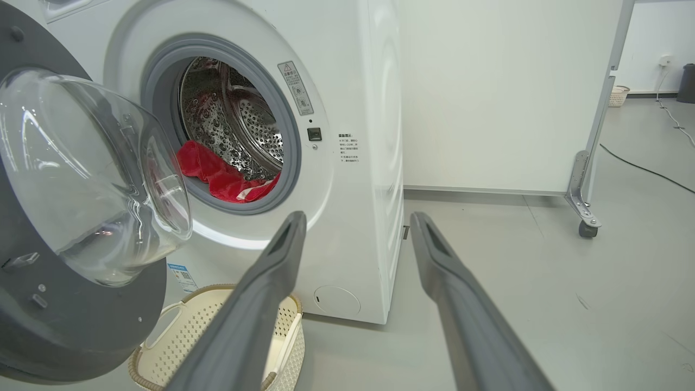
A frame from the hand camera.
Input: From where this photo was taken, how far away is point (606, 67)? Answer in centimeters. Use a full sentence.
Output: Point (606, 67) appears at a camera distance of 70.3 cm.
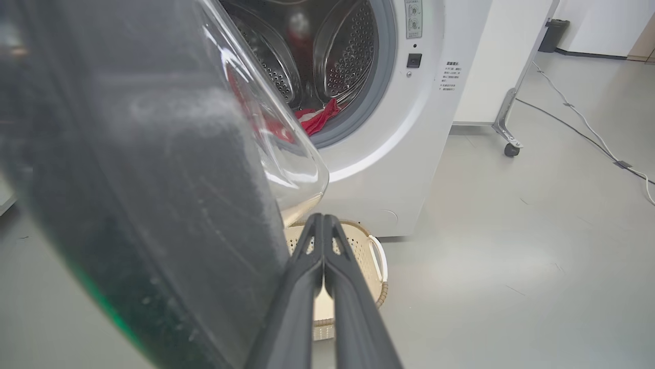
Input: From where this photo was taken, how far away is point (408, 285)? Answer in centimeters. Use a full sentence.
Output: Point (408, 285) appears at a camera distance of 58.7 cm.
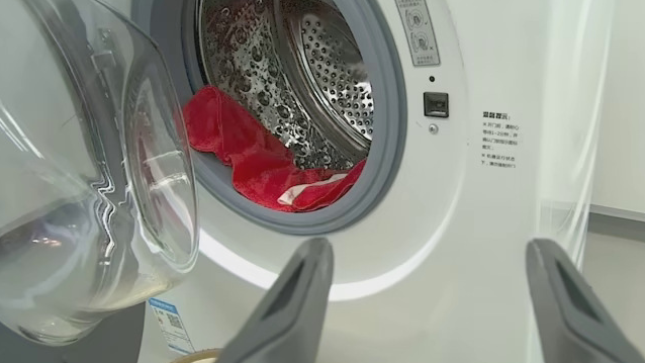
Input: From where this photo was taken, how far away is point (537, 5)? Answer in centimeters. Use a full sentence.
Output: Point (537, 5) appears at a camera distance of 34.3 cm.
